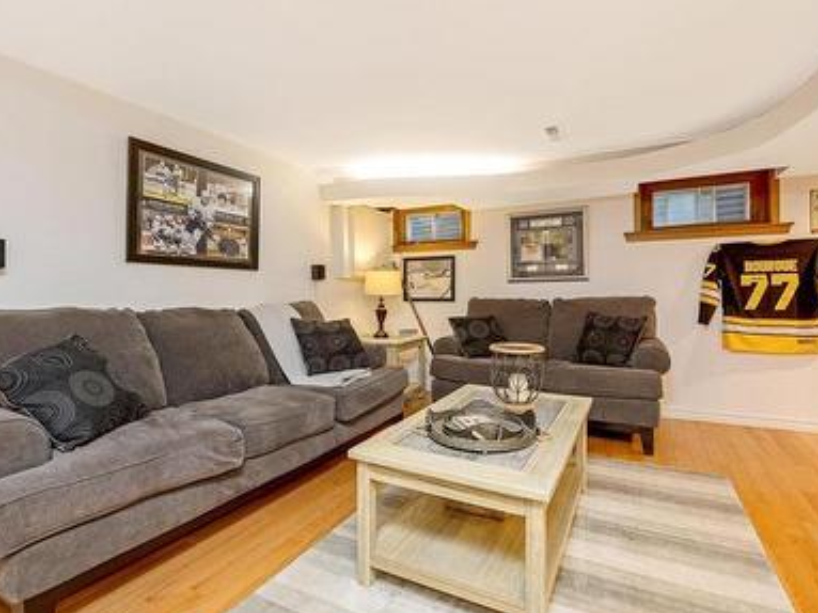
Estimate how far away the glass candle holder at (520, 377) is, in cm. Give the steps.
Endpoints: (518, 342), (518, 413)
Physical size ≈ 31.7 cm
Size in pixels = 413 - 342 = 71 px
Focal length ≈ 430 px
Depth = focal length · physical size / size in pixels = 430 · 31.7 / 71 = 192.0 cm
